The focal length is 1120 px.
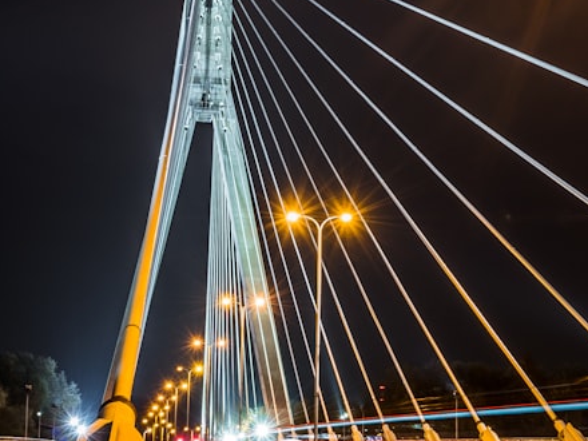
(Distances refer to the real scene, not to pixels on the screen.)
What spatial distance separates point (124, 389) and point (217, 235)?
58782 mm

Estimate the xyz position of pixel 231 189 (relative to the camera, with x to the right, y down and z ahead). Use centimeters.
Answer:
(-309, -159, 5761)

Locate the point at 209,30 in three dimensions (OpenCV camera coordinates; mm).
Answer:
(-4145, -9447, 56450)

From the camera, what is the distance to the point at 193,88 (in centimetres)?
5535

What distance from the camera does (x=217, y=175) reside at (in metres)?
65.7

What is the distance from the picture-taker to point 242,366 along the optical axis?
257 feet

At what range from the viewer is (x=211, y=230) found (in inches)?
2891

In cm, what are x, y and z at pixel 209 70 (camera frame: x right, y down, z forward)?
(-417, -750, 5674)

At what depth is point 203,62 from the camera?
5674 cm

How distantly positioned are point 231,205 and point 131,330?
44.2 metres

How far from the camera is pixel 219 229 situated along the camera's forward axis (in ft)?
230

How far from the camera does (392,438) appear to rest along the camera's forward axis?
59.1 m

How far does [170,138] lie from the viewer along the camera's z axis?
2084cm

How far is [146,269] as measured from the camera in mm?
15377
